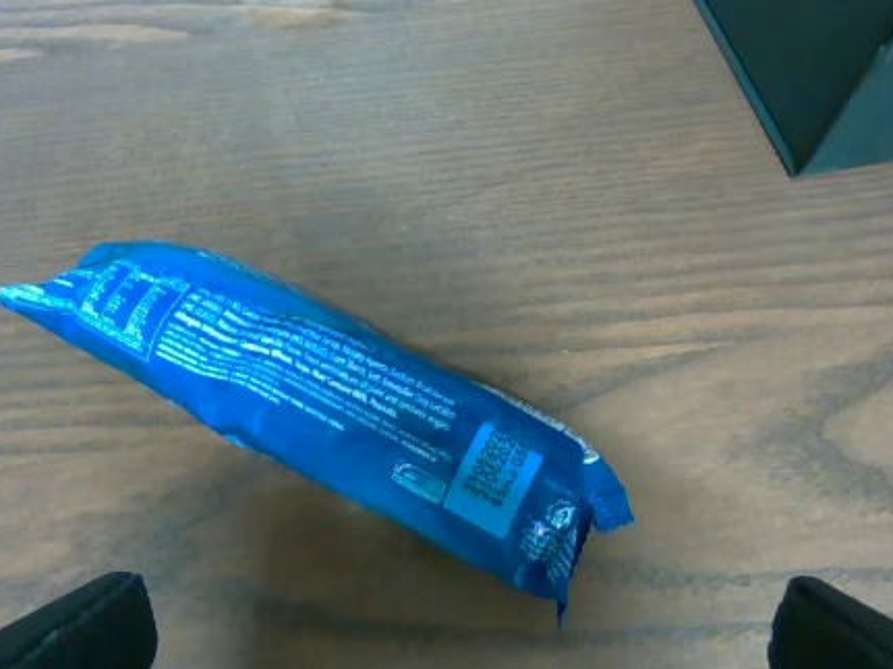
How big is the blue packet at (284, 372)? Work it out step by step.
Real size ~ 15.6 cm
Opposite edges: (79, 264), (587, 532)
Size in the image = sqrt((587 - 79)**2 + (532 - 264)**2) = 574 px
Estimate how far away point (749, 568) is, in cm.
19.3
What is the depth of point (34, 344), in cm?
22.1
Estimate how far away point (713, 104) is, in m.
0.266
